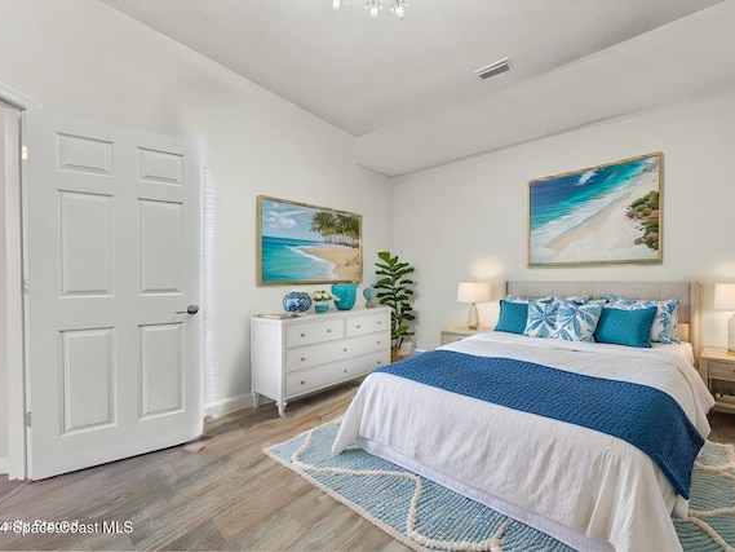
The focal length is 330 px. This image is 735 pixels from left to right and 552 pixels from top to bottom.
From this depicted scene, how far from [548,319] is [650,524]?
198 cm

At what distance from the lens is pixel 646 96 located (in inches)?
108

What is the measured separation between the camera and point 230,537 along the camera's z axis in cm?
152

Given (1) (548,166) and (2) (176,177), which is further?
(1) (548,166)

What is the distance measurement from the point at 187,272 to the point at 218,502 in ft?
4.82

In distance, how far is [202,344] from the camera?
8.24ft

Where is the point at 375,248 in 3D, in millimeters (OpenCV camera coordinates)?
(112, -379, 4612)

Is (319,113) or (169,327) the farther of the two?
(319,113)

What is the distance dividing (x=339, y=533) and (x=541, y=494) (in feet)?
3.03

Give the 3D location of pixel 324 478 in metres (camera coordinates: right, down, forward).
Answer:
(-0.24, 1.17, 1.93)

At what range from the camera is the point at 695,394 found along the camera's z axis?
81.6 inches

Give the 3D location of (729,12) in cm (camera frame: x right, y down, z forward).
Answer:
(212, -155, 191)

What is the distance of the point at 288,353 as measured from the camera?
114 inches

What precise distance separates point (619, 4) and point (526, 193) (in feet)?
5.91

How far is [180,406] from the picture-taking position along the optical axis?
2.38 metres

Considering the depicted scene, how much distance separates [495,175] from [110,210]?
12.2 feet

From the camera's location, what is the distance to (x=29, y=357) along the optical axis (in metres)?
1.91

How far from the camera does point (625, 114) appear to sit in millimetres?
3060

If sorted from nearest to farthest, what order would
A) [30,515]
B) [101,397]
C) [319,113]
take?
[30,515] < [101,397] < [319,113]

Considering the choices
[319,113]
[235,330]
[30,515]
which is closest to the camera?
[30,515]

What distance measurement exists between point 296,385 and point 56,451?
1.54 m

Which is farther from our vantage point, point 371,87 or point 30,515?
point 371,87

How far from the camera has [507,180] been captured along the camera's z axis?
3.85m
